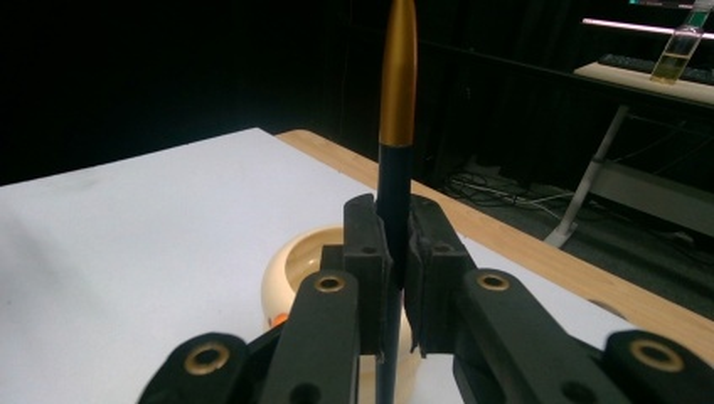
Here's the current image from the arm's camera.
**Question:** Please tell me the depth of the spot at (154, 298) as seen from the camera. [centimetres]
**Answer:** The depth is 30.0 cm.

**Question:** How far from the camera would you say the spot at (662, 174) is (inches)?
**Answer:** It's 57.4 in away.

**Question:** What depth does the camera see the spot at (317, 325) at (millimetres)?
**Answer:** 58 mm from the camera.

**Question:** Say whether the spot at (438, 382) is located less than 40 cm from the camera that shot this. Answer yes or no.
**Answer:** yes

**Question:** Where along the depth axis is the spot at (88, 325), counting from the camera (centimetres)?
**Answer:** 27.2 cm or so.

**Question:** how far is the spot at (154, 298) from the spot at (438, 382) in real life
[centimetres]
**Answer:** Somewhere around 23.5 cm.

